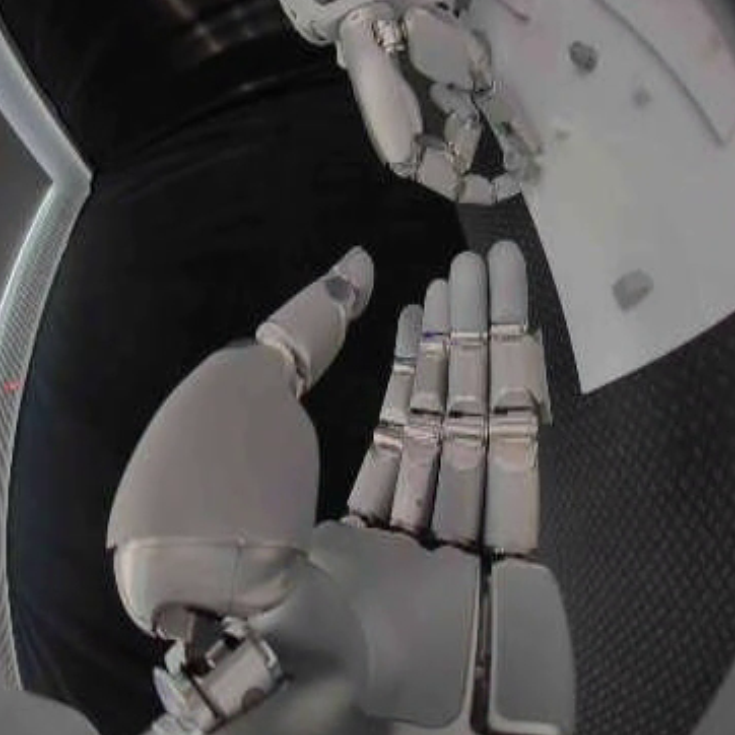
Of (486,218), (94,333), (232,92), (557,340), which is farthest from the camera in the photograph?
(232,92)

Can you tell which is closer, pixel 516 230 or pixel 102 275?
pixel 516 230

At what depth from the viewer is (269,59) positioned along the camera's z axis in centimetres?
89.3

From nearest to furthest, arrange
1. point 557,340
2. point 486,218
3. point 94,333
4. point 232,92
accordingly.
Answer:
1. point 557,340
2. point 486,218
3. point 94,333
4. point 232,92

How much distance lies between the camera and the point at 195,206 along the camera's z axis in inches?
34.21

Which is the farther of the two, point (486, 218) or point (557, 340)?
point (486, 218)

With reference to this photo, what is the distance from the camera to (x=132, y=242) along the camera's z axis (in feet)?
2.76

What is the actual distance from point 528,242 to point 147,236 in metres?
1.25

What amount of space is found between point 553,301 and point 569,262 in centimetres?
3.7

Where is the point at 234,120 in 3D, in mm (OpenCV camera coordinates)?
(-616, -968, 1028)

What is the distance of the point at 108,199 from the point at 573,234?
186.4 cm

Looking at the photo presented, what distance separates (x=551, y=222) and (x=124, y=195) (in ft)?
5.56

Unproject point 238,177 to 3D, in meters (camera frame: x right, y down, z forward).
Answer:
(-0.483, -0.593, 0.891)

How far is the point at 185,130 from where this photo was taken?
41.67 inches

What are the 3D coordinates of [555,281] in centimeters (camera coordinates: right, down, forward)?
(16.6, -5.9, 20.9)

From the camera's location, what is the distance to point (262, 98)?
106.0 cm

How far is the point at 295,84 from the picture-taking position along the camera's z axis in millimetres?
1054

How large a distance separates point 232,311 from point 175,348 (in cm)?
20.6

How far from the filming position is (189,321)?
71.4 cm

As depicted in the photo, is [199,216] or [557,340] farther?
[199,216]

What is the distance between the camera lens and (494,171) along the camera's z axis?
0.28 meters

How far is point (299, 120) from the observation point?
3.169 ft

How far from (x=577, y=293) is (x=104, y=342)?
122.2cm
